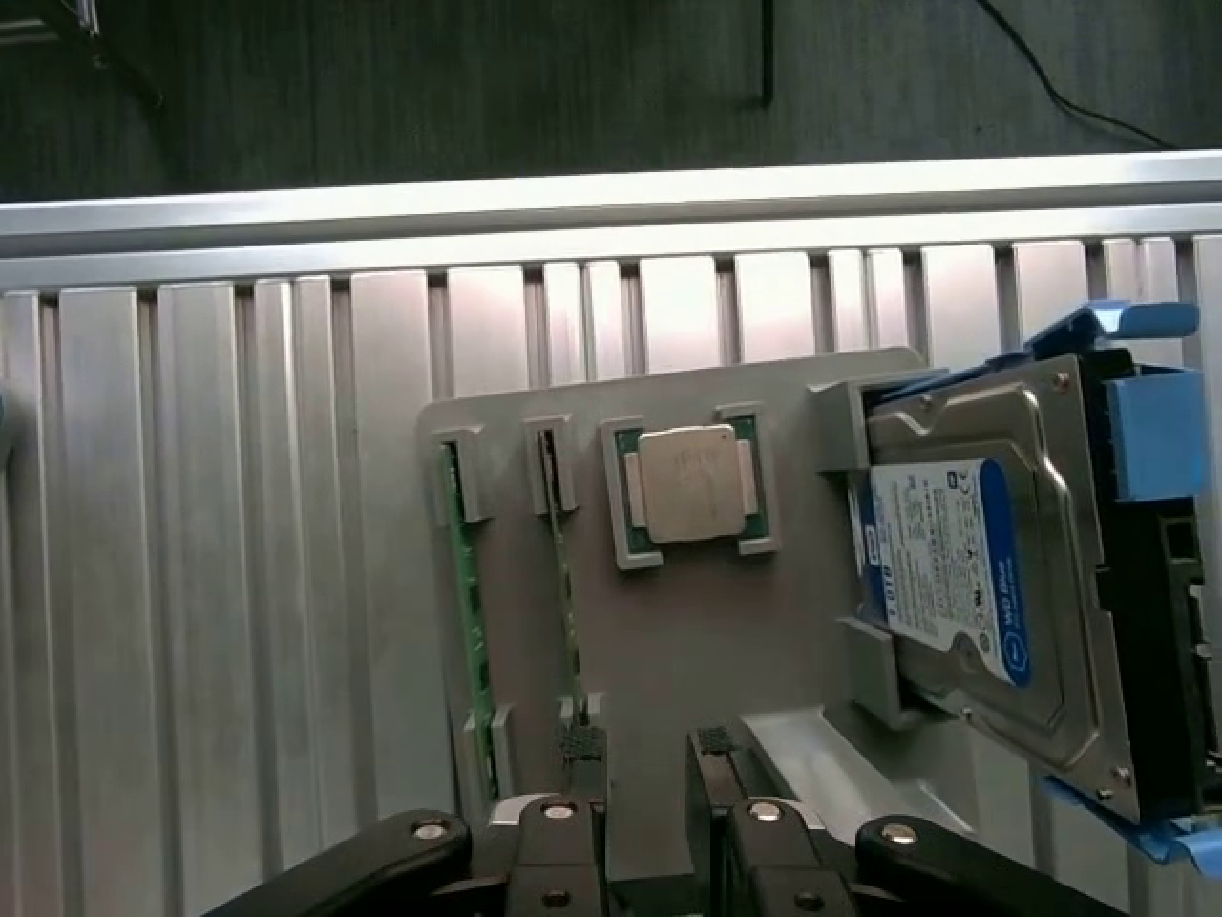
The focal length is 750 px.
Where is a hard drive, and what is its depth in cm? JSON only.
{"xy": [1024, 514], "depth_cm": 18.1}
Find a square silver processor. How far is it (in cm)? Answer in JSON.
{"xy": [690, 463], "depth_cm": 28.9}
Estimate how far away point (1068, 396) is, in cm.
16.2
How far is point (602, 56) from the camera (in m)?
1.188
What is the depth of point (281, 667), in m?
0.304
